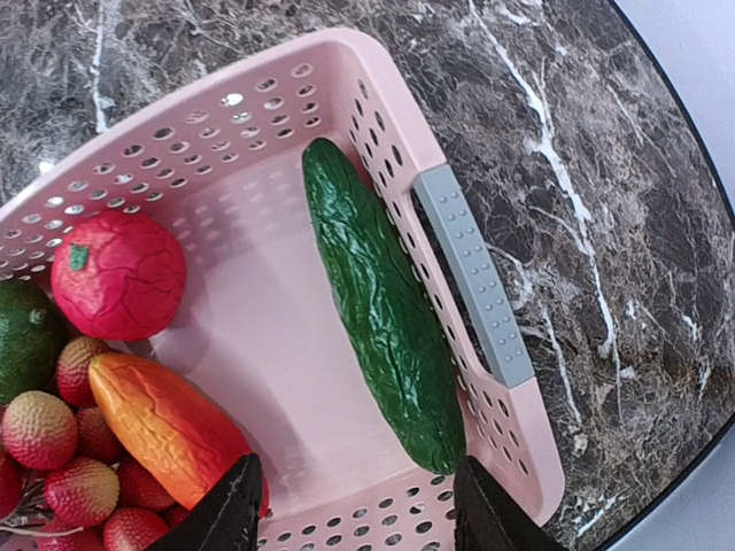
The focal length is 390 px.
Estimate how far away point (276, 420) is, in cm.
20.1
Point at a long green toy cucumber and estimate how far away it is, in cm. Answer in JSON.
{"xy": [388, 318], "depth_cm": 16.7}
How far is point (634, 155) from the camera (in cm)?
21.4
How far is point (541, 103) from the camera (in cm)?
21.1
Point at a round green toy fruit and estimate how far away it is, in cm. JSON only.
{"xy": [31, 326], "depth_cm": 14.6}
